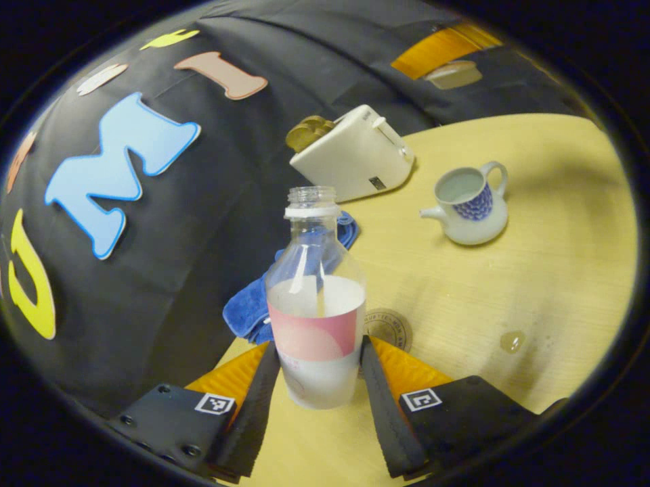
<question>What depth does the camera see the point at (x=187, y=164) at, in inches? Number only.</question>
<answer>13.5</answer>
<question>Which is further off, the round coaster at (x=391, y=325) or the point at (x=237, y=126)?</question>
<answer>point at (x=237, y=126)</answer>
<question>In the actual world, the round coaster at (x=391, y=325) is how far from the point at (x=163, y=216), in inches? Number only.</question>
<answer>17.2</answer>
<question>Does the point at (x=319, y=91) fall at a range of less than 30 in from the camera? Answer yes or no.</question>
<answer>Yes</answer>
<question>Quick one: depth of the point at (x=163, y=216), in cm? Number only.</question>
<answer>33.0</answer>
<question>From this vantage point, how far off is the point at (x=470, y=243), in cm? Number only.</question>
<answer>19.7</answer>
